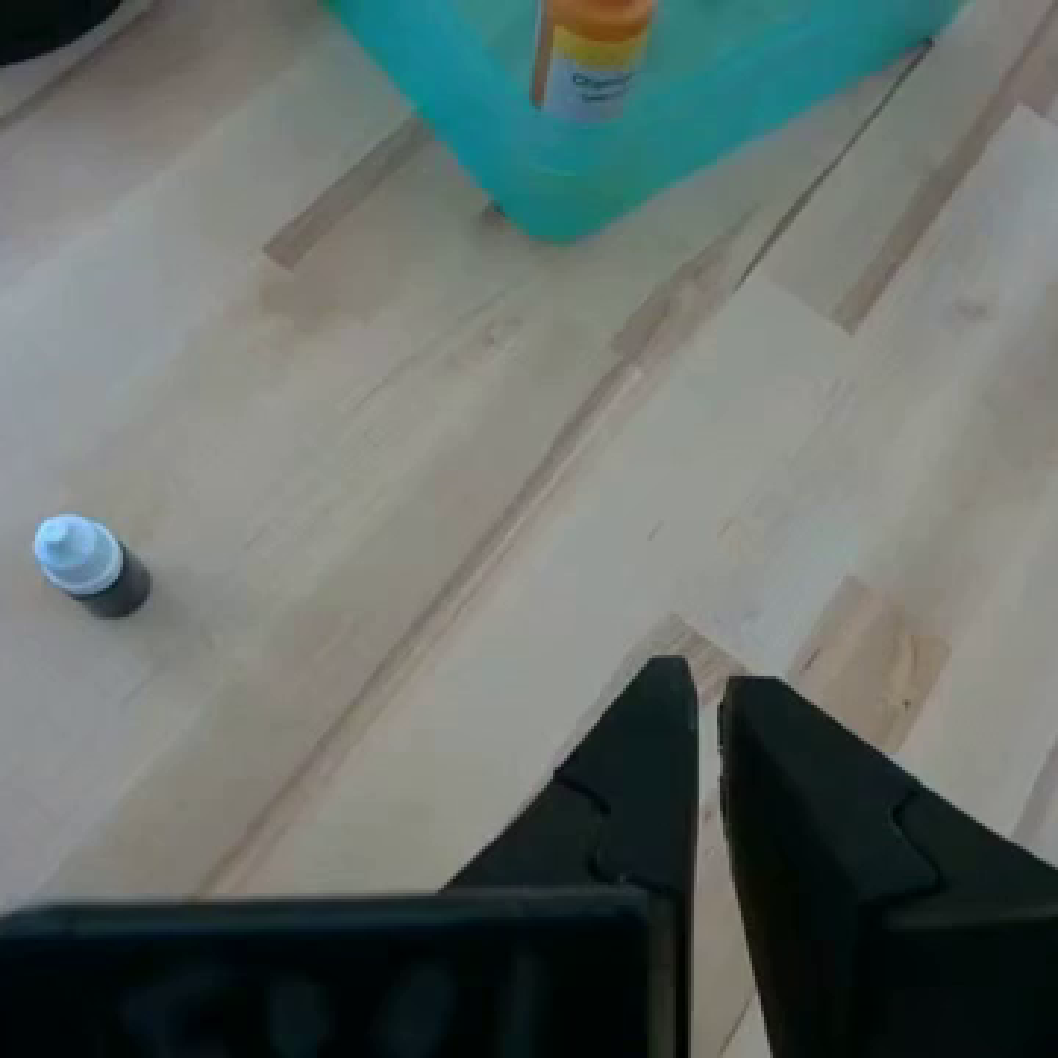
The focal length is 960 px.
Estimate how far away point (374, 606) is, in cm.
28.0
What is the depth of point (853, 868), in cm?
6.4
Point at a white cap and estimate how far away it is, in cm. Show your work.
Location: (77, 548)
Edge pixels: (79, 515), (79, 592)
Size in the image = 592 − 515 = 77 px
Real size ≈ 2.0 cm
Depth = focal length × real size ÷ size in the image = 960 × 2.0 ÷ 77 = 24.9 cm
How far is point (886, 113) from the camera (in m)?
0.387
